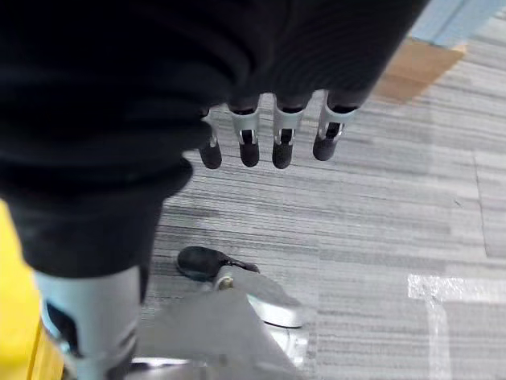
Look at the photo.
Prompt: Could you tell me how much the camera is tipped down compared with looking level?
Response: 74 deg

